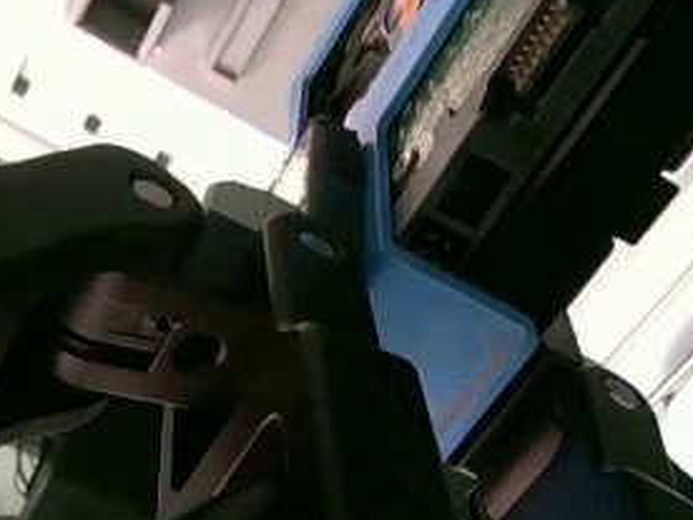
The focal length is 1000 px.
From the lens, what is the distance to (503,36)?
129 mm

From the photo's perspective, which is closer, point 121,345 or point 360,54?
point 121,345

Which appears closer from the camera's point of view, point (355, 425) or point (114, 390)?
point (355, 425)

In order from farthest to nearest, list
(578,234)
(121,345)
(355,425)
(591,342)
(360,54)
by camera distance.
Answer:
1. (591,342)
2. (360,54)
3. (578,234)
4. (121,345)
5. (355,425)

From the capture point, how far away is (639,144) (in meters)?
0.125

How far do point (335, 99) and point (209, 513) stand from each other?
14.1 cm

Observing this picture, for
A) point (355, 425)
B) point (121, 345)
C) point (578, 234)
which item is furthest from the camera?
point (578, 234)

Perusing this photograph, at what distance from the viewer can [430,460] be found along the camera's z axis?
0.286ft

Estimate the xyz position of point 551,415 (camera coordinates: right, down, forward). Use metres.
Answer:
(0.026, 0.020, 0.127)

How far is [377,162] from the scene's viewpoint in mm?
150

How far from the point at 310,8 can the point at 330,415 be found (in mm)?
412

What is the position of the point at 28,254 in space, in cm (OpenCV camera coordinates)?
(-3.0, 0.0, 9.3)

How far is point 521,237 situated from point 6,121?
0.440m

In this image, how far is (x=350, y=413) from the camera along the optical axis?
0.088m

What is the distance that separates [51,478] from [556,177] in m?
1.184

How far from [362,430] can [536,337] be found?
0.176 ft

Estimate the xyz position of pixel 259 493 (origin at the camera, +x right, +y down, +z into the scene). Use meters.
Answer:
(-0.007, 0.020, 0.085)

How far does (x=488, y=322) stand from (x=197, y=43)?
383mm

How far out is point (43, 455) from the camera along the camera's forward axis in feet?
4.278

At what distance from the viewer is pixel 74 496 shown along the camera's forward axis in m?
1.218

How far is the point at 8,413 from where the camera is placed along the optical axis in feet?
0.329

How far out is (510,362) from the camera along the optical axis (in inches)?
5.26
